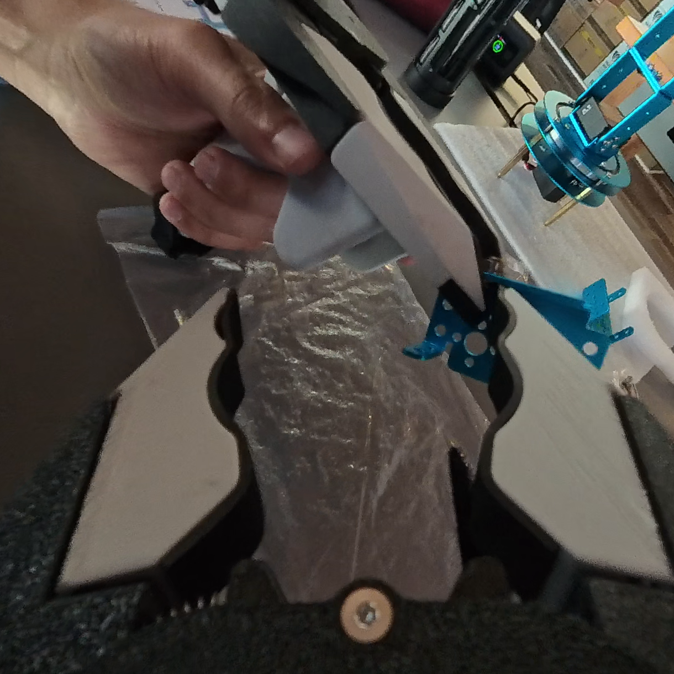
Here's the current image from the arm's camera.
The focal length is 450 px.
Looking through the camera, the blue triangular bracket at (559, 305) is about 13 cm away.
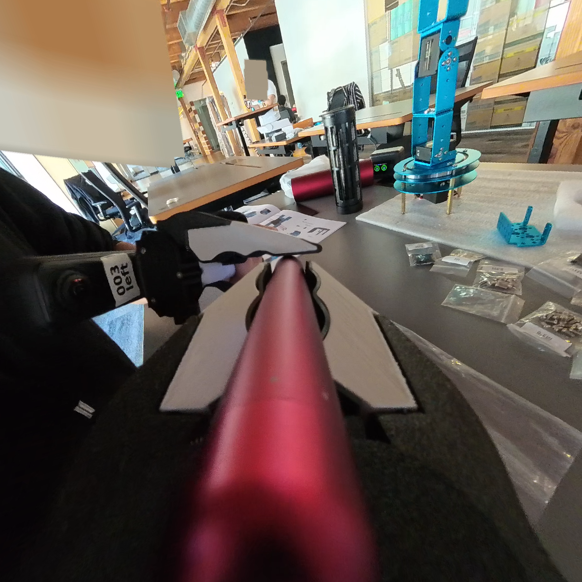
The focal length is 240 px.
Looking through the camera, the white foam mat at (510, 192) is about 40 cm away.
